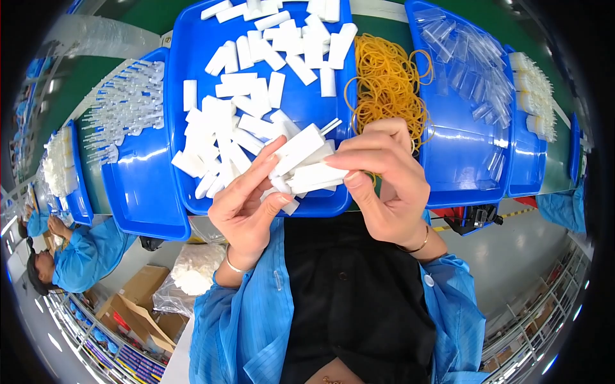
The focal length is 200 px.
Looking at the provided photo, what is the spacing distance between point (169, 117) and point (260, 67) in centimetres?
14.1

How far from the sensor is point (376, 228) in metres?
0.147

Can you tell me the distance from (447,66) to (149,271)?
6.916ft

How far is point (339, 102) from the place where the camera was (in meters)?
0.222

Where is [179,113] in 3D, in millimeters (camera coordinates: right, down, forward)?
(-163, -113, 213)

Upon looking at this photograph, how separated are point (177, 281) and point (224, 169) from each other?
45.92 inches

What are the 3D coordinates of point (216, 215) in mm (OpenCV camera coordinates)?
(-79, 18, 174)

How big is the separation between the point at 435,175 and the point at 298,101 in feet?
0.791

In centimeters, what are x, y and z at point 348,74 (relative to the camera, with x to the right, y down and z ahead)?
(5.6, -14.1, 18.9)

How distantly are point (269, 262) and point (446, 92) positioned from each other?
1.127 feet

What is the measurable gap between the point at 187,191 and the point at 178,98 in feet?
0.448

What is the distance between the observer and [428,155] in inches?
9.93

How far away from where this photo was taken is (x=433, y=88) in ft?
0.661

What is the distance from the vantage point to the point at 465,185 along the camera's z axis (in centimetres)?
25.7

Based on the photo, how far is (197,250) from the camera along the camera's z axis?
111.4cm

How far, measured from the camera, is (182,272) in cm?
97.6

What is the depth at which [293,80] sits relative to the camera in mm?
214

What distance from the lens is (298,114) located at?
0.233 metres
